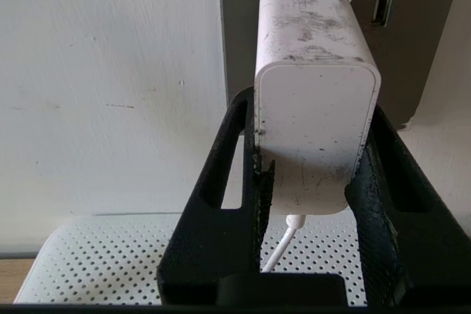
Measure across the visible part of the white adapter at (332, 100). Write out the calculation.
True size ≈ 2.9 cm
Endpoints: (254, 99), (376, 101)
Size in the image = √((376 - 254)² + (101 - 99)²) = 122 px
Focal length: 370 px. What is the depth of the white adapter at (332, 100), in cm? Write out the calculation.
Depth = focal length × true size / size in the image = 370 × 2.9 / 122 = 8.8 cm
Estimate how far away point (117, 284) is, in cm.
18.3
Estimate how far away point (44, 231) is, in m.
0.223
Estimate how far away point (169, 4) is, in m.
0.143
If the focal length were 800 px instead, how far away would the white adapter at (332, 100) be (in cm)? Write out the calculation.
Depth = focal length × true size / size in the image = 800 × 2.9 / 122 = 19.0 cm
